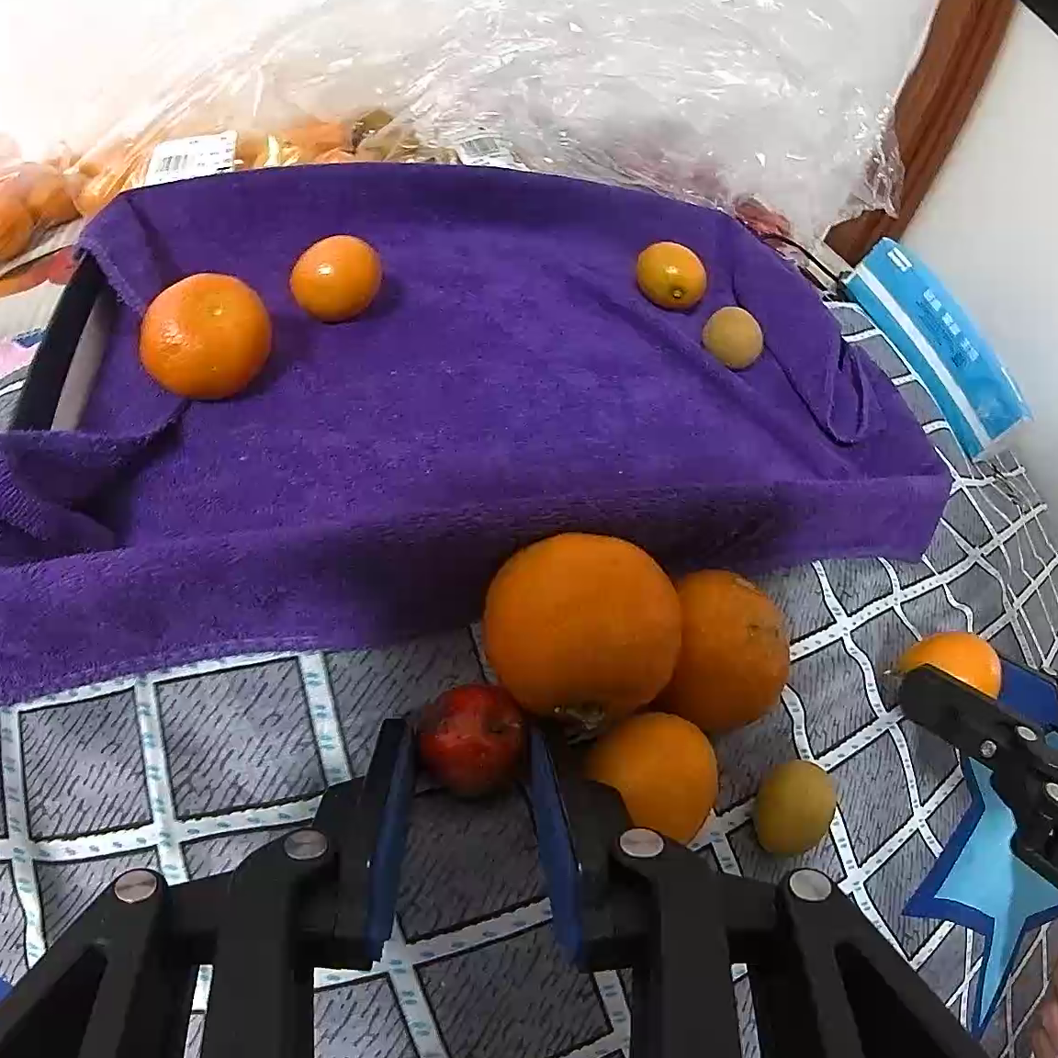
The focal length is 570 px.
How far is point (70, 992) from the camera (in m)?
0.042
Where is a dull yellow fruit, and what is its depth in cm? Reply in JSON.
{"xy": [793, 804], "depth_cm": 11.8}
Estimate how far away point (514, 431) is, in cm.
17.2
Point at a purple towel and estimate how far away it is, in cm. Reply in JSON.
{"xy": [507, 397], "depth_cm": 17.9}
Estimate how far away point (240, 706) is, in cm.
12.1
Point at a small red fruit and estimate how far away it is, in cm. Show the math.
Pixel: (471, 728)
Opposite edges: (420, 740), (523, 740)
Size in pixels = 523 - 420 = 103 px
Real size ≈ 2.2 cm
Depth = focal length * real size / size in pixels = 570 * 2.2 / 103 = 12.2 cm
